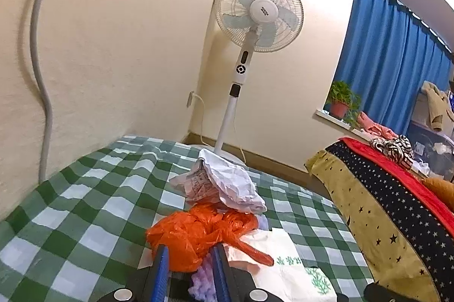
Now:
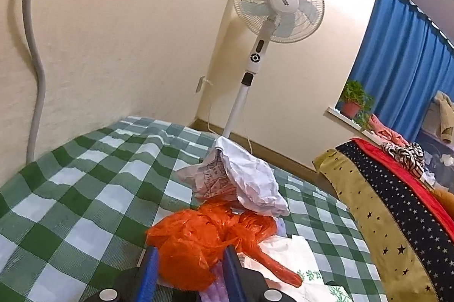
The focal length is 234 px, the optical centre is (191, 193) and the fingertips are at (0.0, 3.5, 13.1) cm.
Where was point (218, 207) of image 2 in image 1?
[205, 208]
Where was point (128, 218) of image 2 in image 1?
[130, 223]
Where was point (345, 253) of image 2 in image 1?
[330, 243]
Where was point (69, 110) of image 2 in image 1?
[73, 134]
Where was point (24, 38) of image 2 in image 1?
[33, 75]
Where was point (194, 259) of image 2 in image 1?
[183, 245]
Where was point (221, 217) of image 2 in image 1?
[206, 215]
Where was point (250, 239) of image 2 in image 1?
[231, 230]
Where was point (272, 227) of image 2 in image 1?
[253, 222]
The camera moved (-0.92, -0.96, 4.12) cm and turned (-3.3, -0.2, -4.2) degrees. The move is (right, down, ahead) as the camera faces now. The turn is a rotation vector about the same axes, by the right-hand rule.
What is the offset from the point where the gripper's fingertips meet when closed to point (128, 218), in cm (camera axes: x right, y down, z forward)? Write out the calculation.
Match in image 1: (130, 223)
Lens distortion: small
Corrected for the turn = (130, 223) rotated by (3.3, 0.2, 4.2) degrees = (130, 205)
Parallax in y = 205 - 218 = -13 px
Pixels from centre = 205 - 193 = 12 px
Depth = (focal length * move down - pixels from centre * move ahead) / parallax = (234 * (-0.96) - 12 * 4.12) / (-13) = (-224.64 - 49.44) / (-13) = -274.08 / (-13) = 21.1 cm
Right of the camera ≈ -5.8 cm
Down from the camera ≈ 2.4 cm
From the fingertips = (right, down, depth) - fingertips = (-5.8, 2.4, 21.1) - (0.0, 3.5, 13.1) = (-5.8, -1.1, 8.0) cm
If I closed now, would that point be between the fingertips? no
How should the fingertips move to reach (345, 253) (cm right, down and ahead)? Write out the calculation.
Match in image 1: (330, 243)
Lens distortion: too large to triangulate
Depth ≈ 27.1 cm
Right of the camera ≈ 22.0 cm
Down from the camera ≈ 8.5 cm
From the fingertips = (right, down, depth) - fingertips = (22.0, 8.5, 27.1) - (0.0, 3.5, 13.1) = (22.0, 5.0, 14.0) cm
If I closed now, would that point be between the fingertips? no
